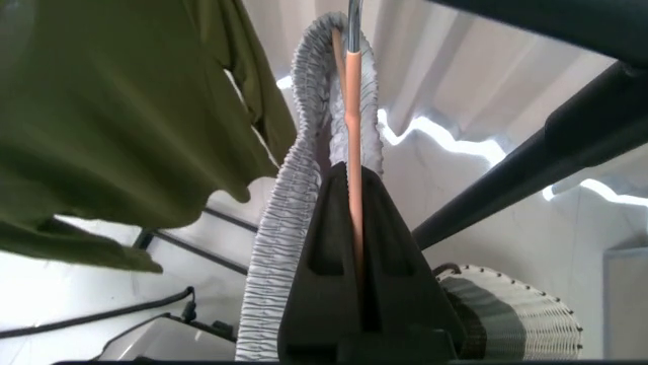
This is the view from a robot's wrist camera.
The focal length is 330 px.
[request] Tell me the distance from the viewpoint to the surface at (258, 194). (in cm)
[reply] 122.0 centimetres from the camera.
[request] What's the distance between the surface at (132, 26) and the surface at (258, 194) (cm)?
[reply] It comes to 88.9 centimetres.
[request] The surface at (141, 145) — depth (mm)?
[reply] 449 millimetres from the camera.
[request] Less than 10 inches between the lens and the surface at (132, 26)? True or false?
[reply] false
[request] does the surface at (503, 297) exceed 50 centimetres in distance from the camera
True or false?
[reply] true
